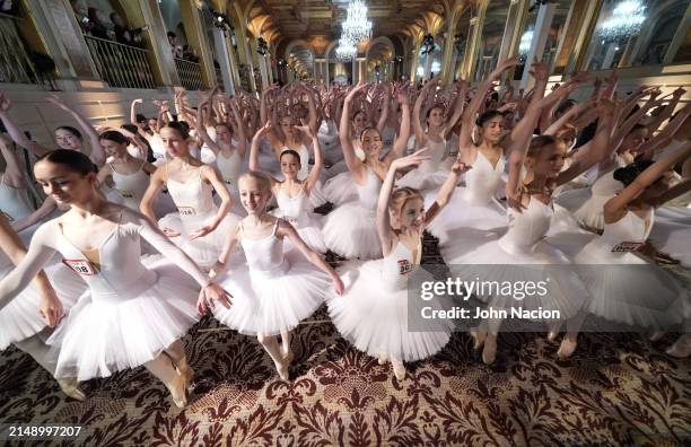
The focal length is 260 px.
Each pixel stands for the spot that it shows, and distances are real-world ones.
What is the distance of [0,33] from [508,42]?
1642 cm

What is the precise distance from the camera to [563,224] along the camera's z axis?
2.79 meters

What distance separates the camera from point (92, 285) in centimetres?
165

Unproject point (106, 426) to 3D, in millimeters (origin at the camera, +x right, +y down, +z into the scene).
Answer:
(-1757, 1491, 1922)

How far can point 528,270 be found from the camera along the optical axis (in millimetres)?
2049

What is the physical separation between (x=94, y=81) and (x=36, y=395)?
772cm

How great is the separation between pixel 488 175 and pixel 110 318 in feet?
11.8

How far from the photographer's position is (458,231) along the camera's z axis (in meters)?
2.74

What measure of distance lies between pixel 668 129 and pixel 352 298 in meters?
4.11

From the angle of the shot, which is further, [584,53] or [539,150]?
[584,53]

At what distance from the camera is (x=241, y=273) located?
2105mm

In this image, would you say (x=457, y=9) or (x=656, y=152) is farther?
(x=457, y=9)

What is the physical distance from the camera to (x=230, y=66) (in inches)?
616

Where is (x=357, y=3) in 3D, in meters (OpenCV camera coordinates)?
(0.61, -11.31, 13.45)

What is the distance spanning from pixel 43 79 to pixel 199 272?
25.8 ft

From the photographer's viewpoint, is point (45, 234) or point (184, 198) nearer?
point (45, 234)

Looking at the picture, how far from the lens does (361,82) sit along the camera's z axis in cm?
292

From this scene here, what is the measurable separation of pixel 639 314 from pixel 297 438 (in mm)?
2661

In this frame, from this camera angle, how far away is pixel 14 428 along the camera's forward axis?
6.30 feet

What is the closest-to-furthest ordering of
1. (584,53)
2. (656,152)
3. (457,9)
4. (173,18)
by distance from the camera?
(656,152), (584,53), (173,18), (457,9)

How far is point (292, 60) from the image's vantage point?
3666 centimetres

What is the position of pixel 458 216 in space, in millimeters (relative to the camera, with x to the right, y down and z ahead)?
(1325, -86, 3049)

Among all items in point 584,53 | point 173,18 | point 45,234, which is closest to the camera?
point 45,234
